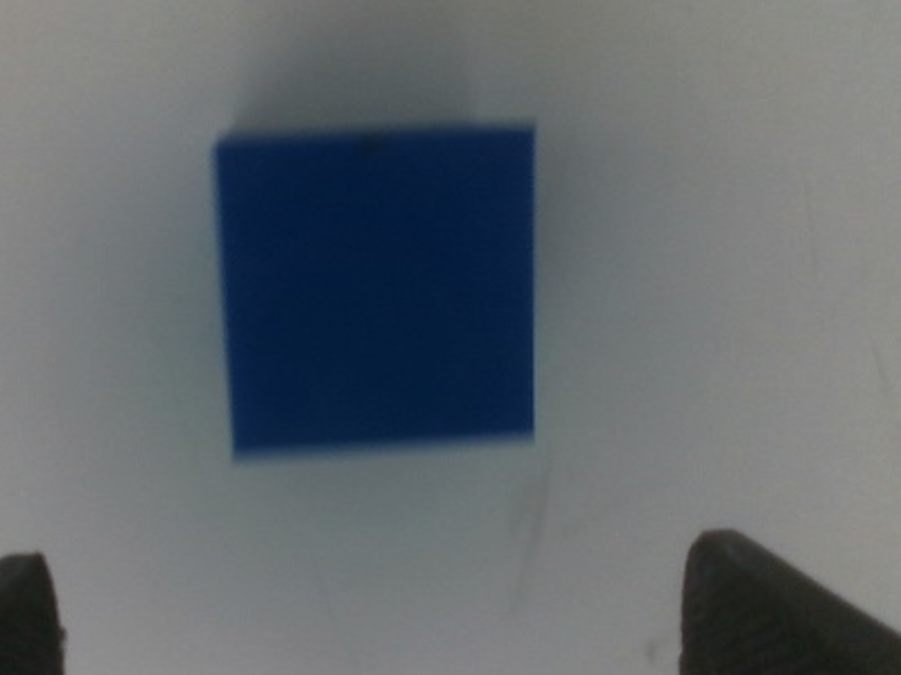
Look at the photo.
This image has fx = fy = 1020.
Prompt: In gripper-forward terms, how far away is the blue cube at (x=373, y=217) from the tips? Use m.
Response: 0.058 metres in the pointing direction.

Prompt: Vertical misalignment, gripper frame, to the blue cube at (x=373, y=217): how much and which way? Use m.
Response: It's 0.036 metres up.

